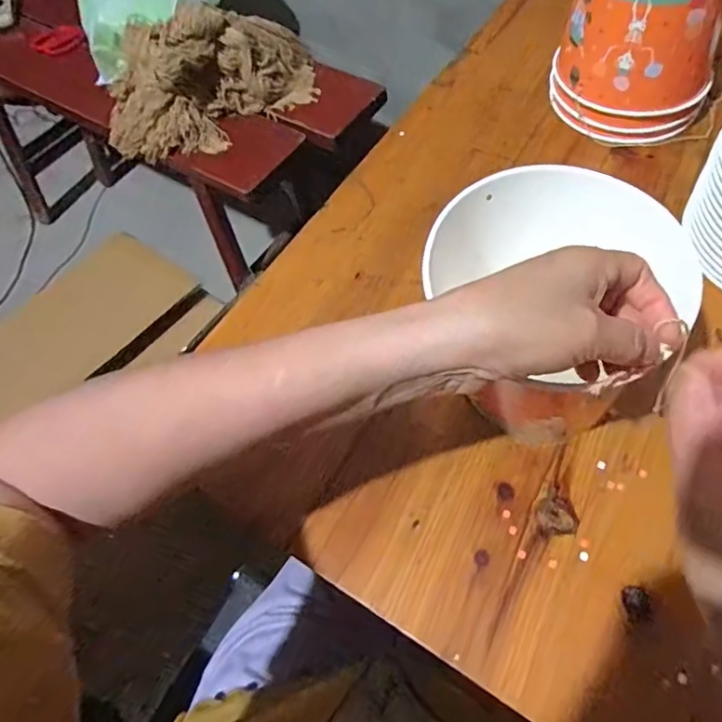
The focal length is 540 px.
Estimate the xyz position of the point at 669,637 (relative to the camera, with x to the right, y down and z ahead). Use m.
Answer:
(0.189, 0.164, 0.334)

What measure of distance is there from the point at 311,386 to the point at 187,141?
817 millimetres

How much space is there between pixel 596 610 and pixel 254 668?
11.83 inches

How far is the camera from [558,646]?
1.139 feet

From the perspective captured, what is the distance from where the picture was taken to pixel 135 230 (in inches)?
70.88

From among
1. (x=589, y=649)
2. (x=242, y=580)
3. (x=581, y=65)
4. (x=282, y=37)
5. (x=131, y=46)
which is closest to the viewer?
(x=589, y=649)

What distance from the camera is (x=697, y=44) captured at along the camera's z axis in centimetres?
42.1

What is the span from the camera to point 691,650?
1.068 feet

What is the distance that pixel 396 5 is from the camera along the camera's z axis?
0.993 m

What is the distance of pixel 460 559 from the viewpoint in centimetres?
38.2

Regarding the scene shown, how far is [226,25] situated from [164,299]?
45.9 centimetres

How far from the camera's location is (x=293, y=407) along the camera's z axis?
0.249m

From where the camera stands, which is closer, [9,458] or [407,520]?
[9,458]

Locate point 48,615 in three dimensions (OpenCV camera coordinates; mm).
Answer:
(-118, 95, 249)

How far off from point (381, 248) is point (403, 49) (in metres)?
0.765

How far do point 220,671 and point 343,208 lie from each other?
427mm

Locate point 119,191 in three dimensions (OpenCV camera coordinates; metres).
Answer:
(-0.705, -0.524, 1.675)

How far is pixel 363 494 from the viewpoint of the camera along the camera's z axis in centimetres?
41.6

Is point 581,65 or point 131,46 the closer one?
point 581,65

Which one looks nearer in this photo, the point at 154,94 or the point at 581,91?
the point at 581,91

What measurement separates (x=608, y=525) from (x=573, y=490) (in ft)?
0.100

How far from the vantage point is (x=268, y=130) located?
3.087ft

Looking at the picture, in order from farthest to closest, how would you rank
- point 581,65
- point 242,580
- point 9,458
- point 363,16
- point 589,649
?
point 363,16
point 242,580
point 581,65
point 589,649
point 9,458
